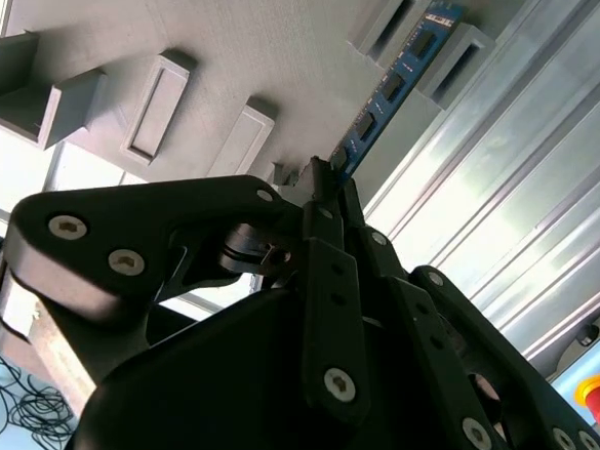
Less than 490 mm between the lens and the holder at (161, 103)? Yes or no? Answer: Yes.
So how far away from us is pixel (382, 405) in this picture (mm)? Just the number. Answer: 75
Camera-to-pixel (223, 16) range (mm)? Just the number. Answer: 189
How far into the scene is pixel (278, 178), counting from the camera (mm)? Just the number. Answer: 223
Please compute the straight-line distance between pixel (189, 90) and the holder at (161, 103). Use mm. Just the number. Answer: 16
